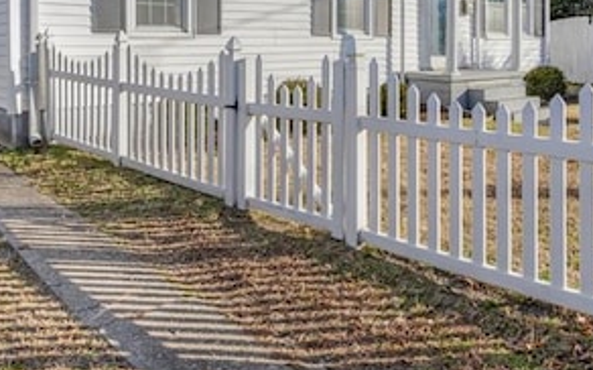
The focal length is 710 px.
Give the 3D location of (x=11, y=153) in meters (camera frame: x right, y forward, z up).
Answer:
(-3.37, 8.73, 0.40)

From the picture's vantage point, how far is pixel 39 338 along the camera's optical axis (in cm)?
343

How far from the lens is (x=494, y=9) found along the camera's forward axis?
1420 cm

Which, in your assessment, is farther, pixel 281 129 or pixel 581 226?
pixel 281 129

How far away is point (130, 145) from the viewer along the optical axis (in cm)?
727

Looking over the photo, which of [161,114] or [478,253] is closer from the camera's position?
[478,253]

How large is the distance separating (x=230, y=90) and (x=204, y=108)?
18.8 inches

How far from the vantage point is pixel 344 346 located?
328cm

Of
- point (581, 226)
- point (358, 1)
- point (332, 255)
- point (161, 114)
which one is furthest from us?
point (358, 1)

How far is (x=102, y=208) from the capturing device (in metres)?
5.95

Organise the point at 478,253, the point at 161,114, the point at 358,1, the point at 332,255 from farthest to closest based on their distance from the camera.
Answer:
the point at 358,1 > the point at 161,114 > the point at 332,255 > the point at 478,253

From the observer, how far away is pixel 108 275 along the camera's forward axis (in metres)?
4.32

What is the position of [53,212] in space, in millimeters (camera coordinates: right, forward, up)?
(-1918, 5877, -199)

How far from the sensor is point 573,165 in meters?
6.20

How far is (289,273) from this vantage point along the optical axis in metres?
4.24

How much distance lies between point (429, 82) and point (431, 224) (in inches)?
303

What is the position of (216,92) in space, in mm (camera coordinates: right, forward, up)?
(-644, 5786, 759)

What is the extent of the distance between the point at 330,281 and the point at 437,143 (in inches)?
38.6

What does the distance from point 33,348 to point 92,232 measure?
1994mm

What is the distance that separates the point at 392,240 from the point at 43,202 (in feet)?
11.0

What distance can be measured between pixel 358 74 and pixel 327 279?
1.26 meters

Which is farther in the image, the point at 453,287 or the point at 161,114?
the point at 161,114

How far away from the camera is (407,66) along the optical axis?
1305 centimetres
